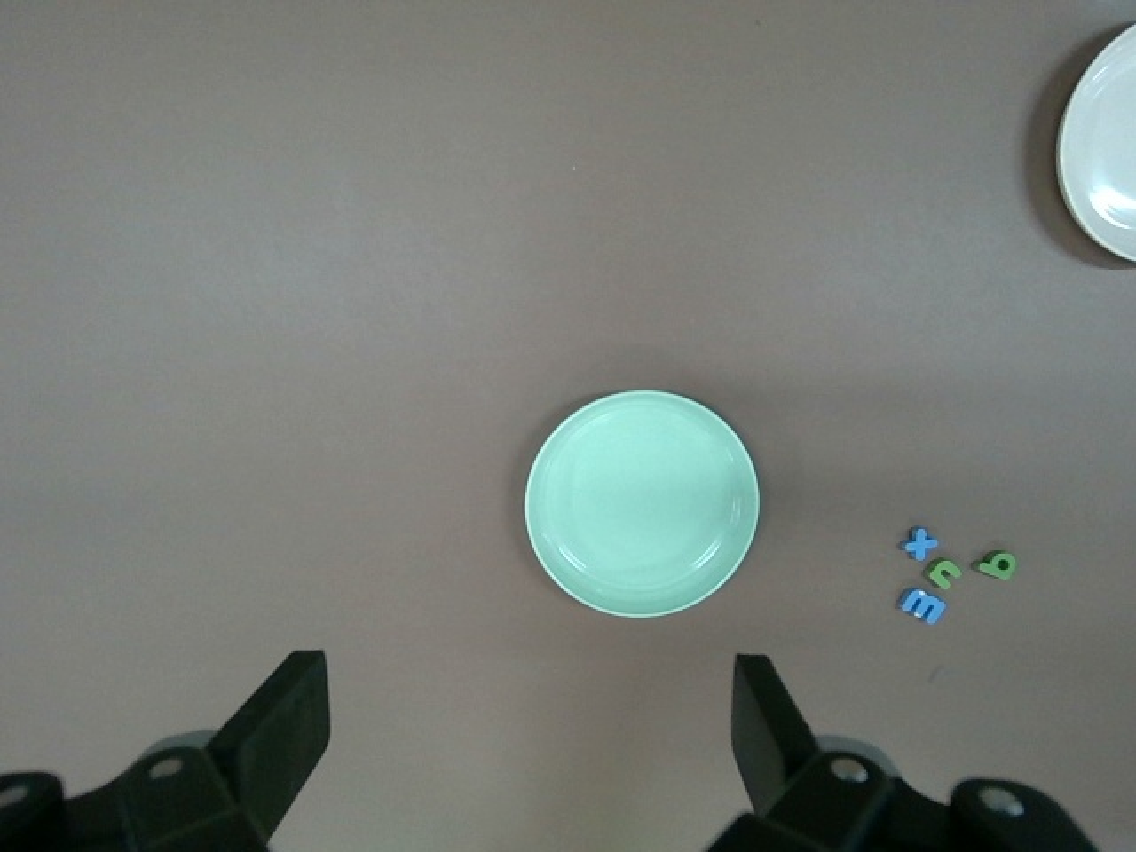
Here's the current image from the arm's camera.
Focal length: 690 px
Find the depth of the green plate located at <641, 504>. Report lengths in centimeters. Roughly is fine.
61
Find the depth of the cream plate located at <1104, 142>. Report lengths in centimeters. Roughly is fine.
57
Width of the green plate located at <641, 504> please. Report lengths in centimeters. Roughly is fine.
20
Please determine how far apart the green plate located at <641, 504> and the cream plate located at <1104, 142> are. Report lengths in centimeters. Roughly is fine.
49
